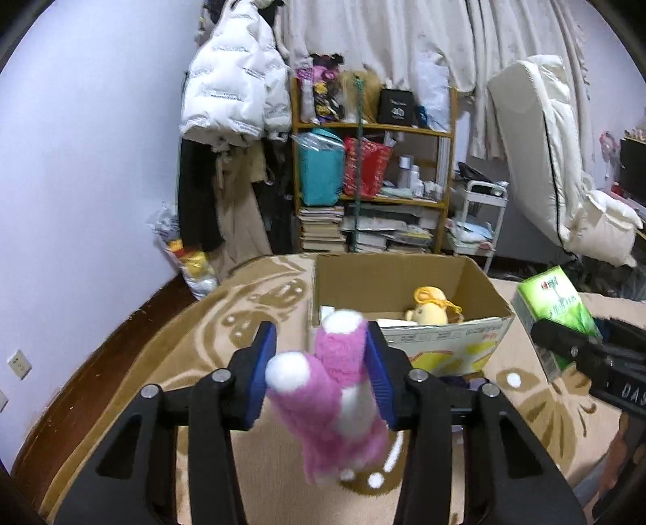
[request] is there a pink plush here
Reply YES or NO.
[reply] YES
